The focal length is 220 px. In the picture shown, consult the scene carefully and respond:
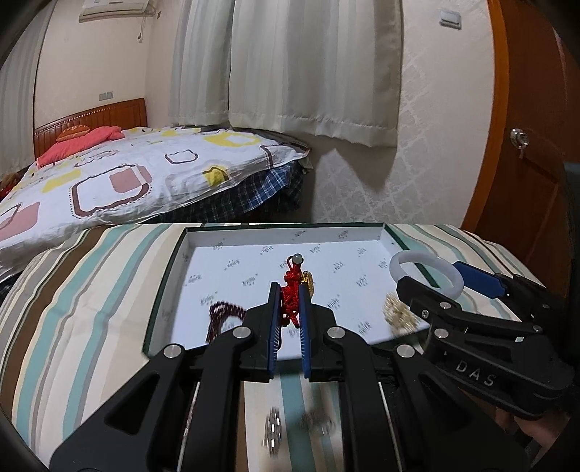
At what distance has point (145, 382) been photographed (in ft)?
0.146

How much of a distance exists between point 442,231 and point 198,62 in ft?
4.627

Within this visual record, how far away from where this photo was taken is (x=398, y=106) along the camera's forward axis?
0.631 metres

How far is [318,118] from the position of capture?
2.646ft

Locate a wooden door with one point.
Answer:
(525, 174)

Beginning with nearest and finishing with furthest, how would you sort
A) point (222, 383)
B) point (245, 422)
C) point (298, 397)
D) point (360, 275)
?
point (222, 383) → point (245, 422) → point (298, 397) → point (360, 275)

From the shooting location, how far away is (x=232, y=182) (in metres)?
0.687

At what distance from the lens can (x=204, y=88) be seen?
961mm

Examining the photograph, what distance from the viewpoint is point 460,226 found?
0.662 metres

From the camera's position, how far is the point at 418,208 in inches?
29.67

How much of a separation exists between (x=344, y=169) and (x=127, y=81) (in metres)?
2.502

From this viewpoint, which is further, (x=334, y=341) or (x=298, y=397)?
(x=298, y=397)

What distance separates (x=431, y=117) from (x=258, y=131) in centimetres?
77.9

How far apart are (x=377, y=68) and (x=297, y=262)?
2.427ft

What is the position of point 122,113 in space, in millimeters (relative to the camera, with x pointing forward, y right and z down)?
(1594, -1763, -1273)

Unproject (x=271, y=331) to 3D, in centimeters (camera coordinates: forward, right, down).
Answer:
(7.9, -0.7, 3.7)

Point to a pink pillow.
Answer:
(75, 143)

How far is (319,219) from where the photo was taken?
3.503 feet

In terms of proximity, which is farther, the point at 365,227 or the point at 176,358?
the point at 365,227

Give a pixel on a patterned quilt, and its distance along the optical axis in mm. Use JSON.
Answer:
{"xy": [144, 174], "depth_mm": 547}
